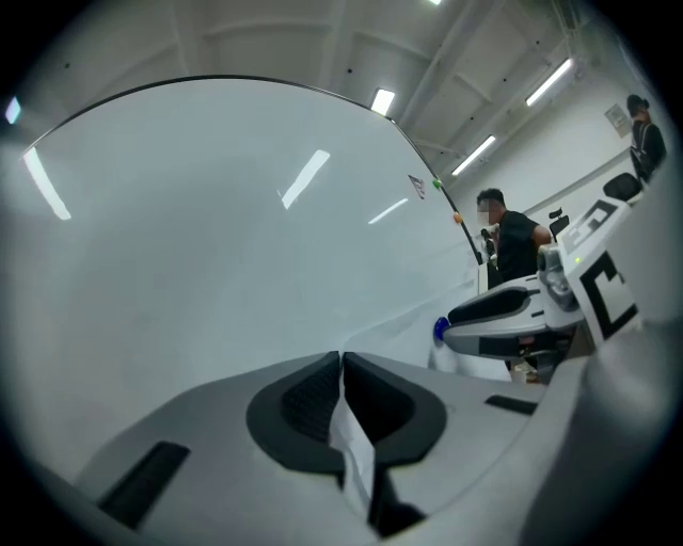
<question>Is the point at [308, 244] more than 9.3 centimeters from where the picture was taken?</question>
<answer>yes</answer>
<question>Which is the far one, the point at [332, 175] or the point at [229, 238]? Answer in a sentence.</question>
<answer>The point at [332, 175], it's more distant.</answer>
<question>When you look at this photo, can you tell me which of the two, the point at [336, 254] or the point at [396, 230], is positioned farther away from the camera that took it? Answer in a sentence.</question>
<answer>The point at [396, 230], it's more distant.</answer>
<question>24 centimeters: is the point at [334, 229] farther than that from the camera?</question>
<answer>no</answer>
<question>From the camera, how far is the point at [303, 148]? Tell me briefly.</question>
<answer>Looks like 16.2 centimeters.</answer>
